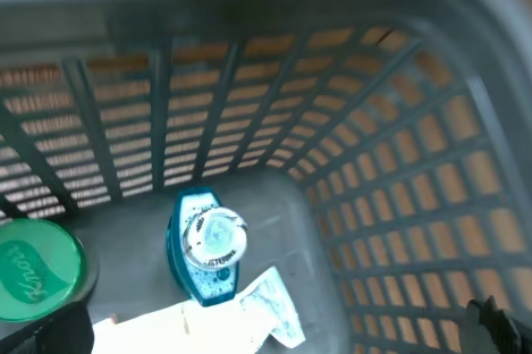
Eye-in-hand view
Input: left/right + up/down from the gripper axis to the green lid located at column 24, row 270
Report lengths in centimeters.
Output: 16.1 centimeters to the left, 7.5 centimeters down.
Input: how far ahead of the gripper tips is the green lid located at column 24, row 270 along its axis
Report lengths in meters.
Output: 0.115 meters.
